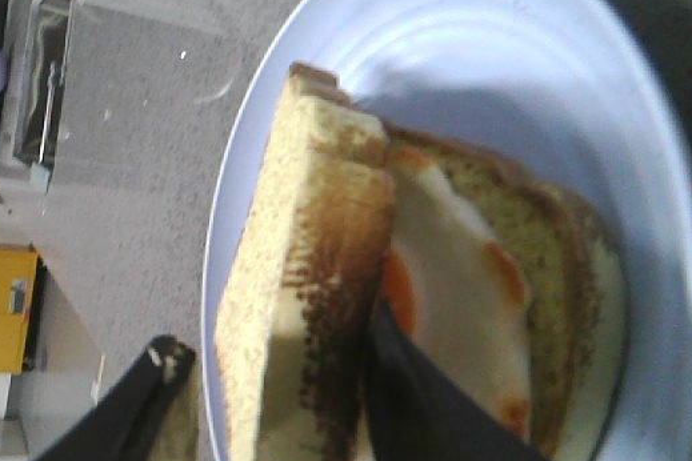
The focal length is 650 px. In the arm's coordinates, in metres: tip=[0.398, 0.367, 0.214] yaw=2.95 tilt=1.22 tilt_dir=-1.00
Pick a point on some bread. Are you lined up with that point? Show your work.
Bread: pixel (302, 299)
Going straight down, the gripper lands at: (525, 394)
Gap right in the picture ≈ 0.016 m (as if seen from straight overhead; perspective puts the point's pixel left of the landing spot)
Gap up in the picture ≈ 0.011 m
Picture right, in the arm's axes = (cos(yaw), sin(yaw)) = (cos(2.95), sin(2.95)) = (-0.982, 0.190)
Picture up, in the arm's axes = (-sin(yaw), cos(yaw)) = (-0.190, -0.982)
Move = gap right × picture right + gap up × picture up = 0.016 × (-0.982, 0.190) + 0.011 × (-0.190, -0.982) = (-0.018, -0.008) m
Target = tip + move = (0.398, 0.367) + (-0.018, -0.008) = (0.380, 0.359) m
Length of the move = √((-0.018)² + (-0.008)²) = 0.01970 m
Lined up (within 0.02 m)? 0.01970 < 0.02, so yes
